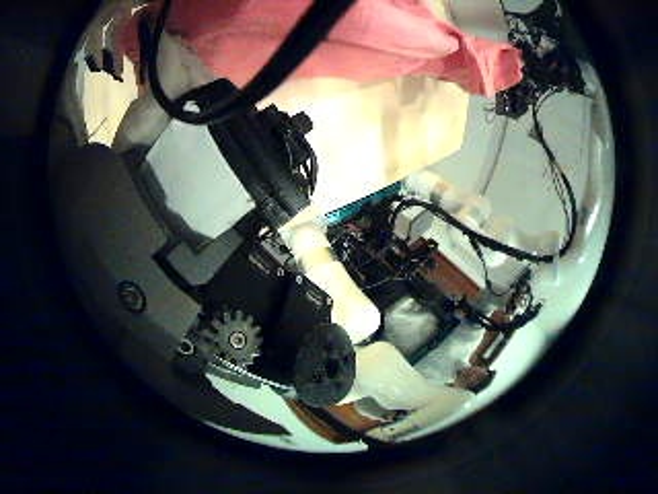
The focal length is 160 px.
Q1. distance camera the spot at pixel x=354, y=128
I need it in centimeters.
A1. The spot at pixel x=354, y=128 sits about 32.2 centimeters away.

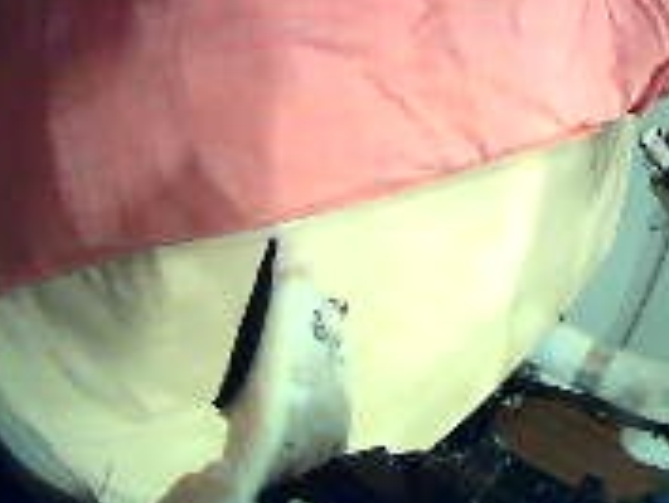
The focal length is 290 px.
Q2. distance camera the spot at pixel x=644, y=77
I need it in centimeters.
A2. The spot at pixel x=644, y=77 sits about 11.0 centimeters away.

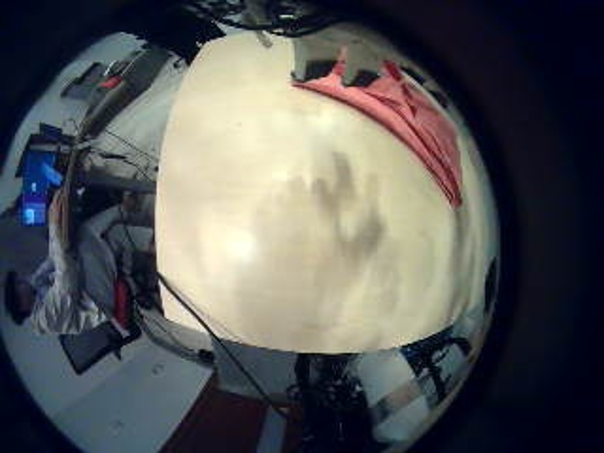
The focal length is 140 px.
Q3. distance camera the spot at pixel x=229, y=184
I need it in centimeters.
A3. The spot at pixel x=229, y=184 sits about 16.2 centimeters away.

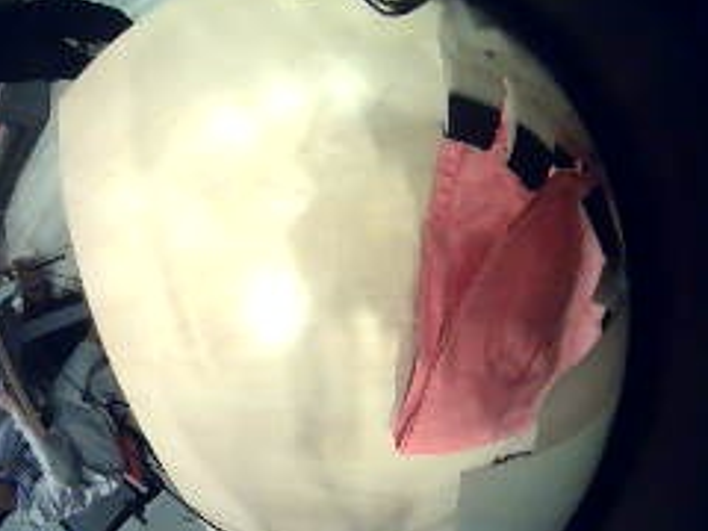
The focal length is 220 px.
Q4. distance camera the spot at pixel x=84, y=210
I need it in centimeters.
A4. The spot at pixel x=84, y=210 sits about 9.7 centimeters away.

